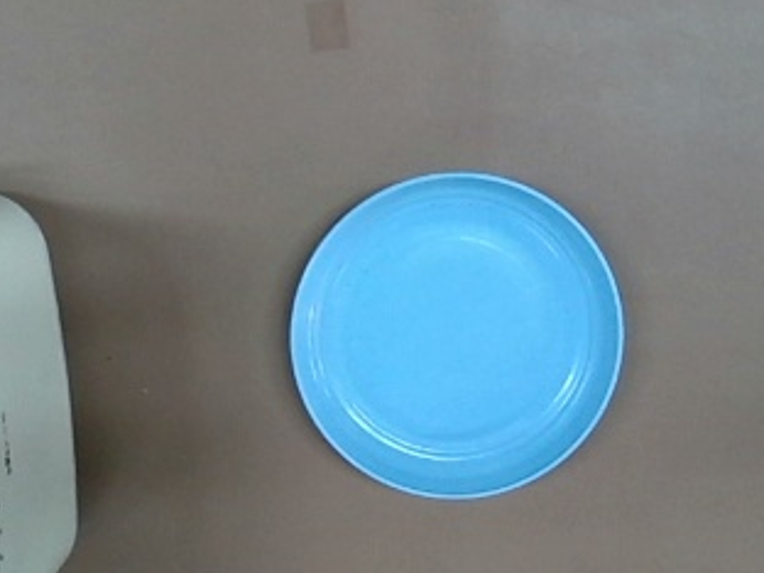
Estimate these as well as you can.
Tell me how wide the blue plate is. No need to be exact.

0.20 m.

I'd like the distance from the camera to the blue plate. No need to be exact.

0.58 m.

